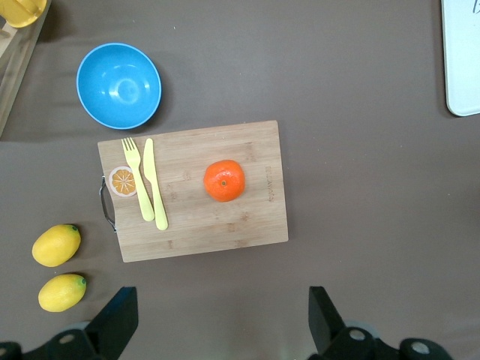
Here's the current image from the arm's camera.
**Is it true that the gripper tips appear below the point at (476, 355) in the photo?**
No.

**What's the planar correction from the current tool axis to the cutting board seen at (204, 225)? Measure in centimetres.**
Go 6.4 centimetres to the left and 5.4 centimetres down.

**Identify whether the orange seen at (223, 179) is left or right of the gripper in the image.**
From what I can see, left.

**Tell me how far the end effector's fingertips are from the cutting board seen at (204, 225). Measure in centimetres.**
That's about 40.2 centimetres.

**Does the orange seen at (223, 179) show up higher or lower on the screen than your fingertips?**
The orange seen at (223, 179) is higher in the photo.

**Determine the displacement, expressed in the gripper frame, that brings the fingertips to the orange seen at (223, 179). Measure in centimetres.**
The fingertips will meet the orange seen at (223, 179) after a gripper-frame move of 2.1 centimetres to the left, 4.0 centimetres up and 32.9 centimetres forward.

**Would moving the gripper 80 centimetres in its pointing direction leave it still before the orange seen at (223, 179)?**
no

